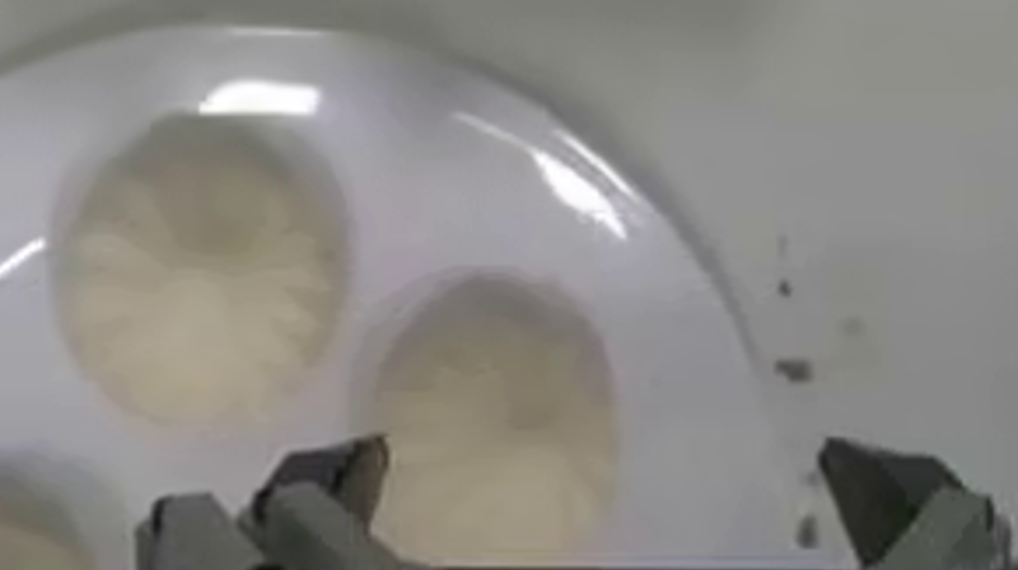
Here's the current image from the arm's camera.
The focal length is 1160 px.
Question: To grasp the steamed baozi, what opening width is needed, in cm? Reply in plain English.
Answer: That'd be about 8.2 cm.

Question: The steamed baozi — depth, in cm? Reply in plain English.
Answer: About 34.0 cm from the camera.

